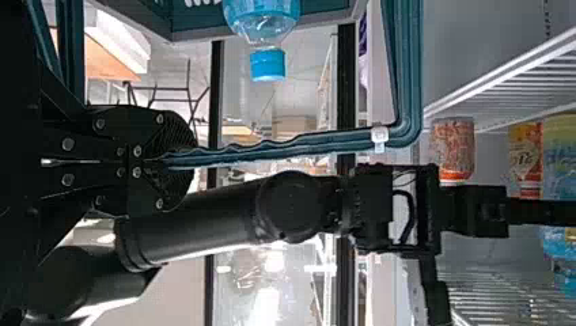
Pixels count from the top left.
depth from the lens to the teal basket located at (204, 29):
37.6 centimetres
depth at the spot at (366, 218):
31.0 centimetres
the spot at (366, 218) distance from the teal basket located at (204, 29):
30.5 centimetres
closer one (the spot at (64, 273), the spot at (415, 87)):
The spot at (415, 87)
